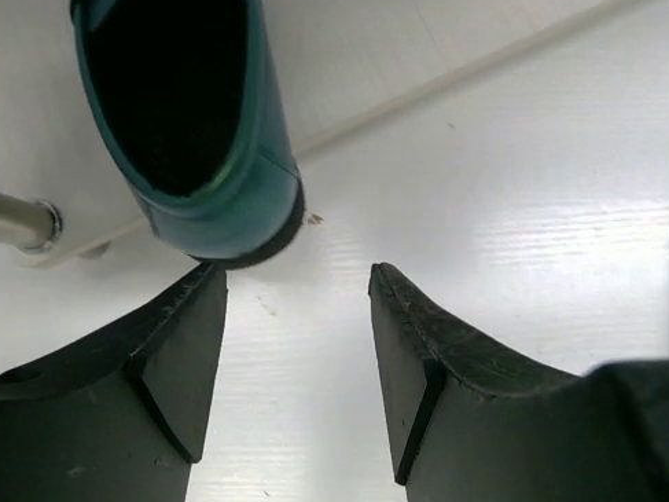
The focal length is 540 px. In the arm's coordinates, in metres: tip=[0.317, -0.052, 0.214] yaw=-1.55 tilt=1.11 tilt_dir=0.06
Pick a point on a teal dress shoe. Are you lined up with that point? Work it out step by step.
Teal dress shoe: at (168, 15)
Spot straight below the gripper: (330, 306)
Gap right in the picture: about -0.062 m
Gap up in the picture: about 0.116 m
Picture right, in the arm's axes = (cos(yaw), sin(yaw)) = (cos(-1.55), sin(-1.55)) = (0.021, -1.000)
Picture up, in the arm's axes = (-sin(yaw), cos(yaw)) = (1.000, 0.021)
Move = gap right * picture right + gap up * picture up = -0.062 * (0.021, -1.000) + 0.116 * (1.000, 0.021) = (0.115, 0.064) m
New position = tip + move = (0.317, -0.052) + (0.115, 0.064) = (0.432, 0.012) m
Length of the move = sqrt(0.115^2 + 0.064^2) = 0.132 m
Lined up (within 0.02 m)? 0.132 >= 0.02, so no
